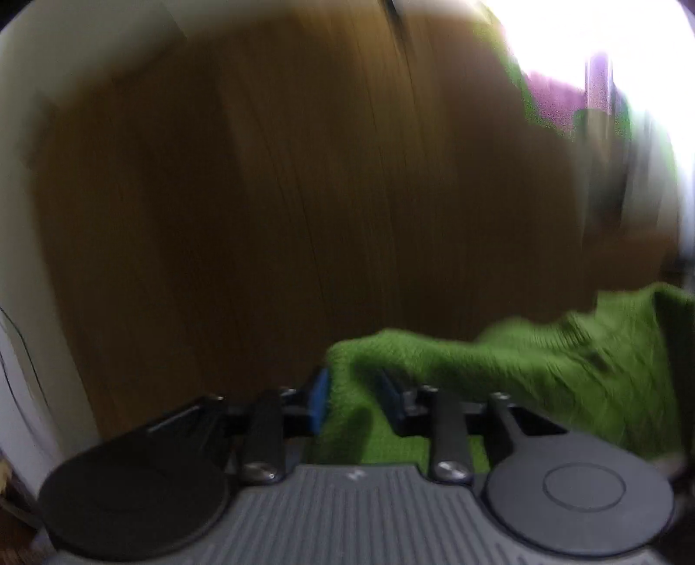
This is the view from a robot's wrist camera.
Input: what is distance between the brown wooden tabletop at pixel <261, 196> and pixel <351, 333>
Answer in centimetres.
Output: 17.3 centimetres
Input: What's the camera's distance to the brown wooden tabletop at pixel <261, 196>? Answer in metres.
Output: 0.304 metres
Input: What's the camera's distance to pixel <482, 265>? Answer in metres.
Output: 0.335 metres
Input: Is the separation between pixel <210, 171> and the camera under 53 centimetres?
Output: yes
